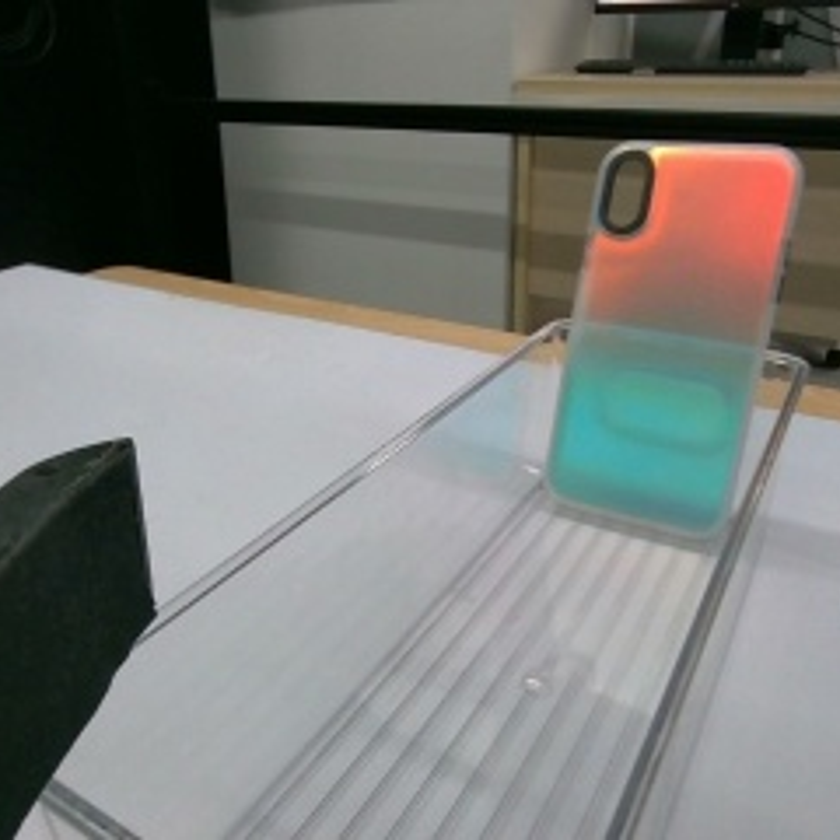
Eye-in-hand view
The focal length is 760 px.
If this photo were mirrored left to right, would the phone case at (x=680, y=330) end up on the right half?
no

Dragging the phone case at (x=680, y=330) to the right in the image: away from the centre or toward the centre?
away from the centre

